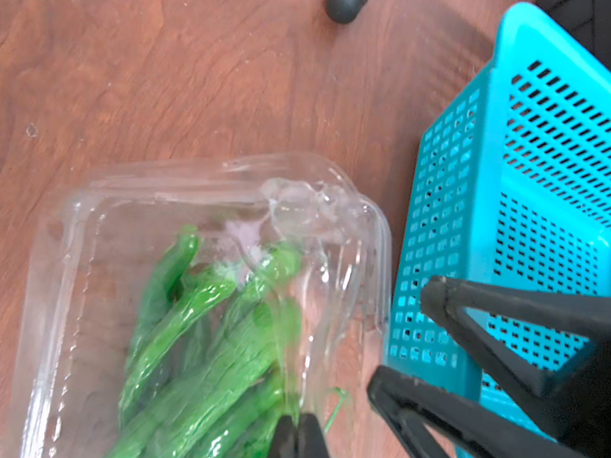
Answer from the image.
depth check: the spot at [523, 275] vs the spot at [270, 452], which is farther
The spot at [523, 275].
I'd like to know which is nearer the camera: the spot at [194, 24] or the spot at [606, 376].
The spot at [606, 376].
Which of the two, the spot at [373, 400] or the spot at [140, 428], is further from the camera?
The spot at [140, 428].
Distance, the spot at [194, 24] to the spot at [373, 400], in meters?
0.23 m.
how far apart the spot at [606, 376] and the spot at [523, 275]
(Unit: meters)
0.24 m.
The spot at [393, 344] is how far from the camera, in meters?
0.26 m.
